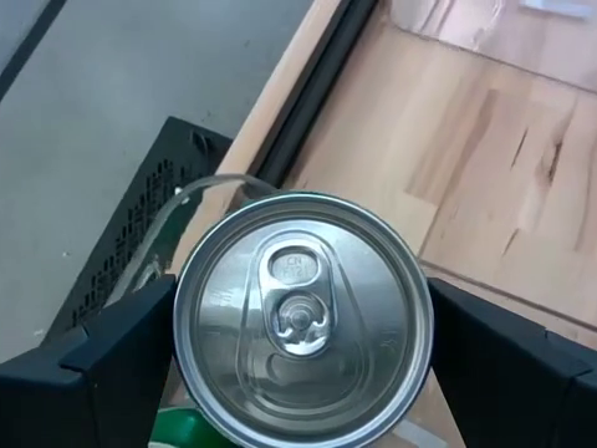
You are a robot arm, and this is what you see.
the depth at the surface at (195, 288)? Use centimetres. Close to 8.8 cm.
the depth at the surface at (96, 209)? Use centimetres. Close to 123.3 cm.
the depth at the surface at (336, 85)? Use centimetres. Close to 29.1 cm.
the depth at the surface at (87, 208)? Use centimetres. Close to 123.6 cm.
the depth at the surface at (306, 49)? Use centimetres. Close to 28.4 cm.
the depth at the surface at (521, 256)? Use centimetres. Close to 24.9 cm.
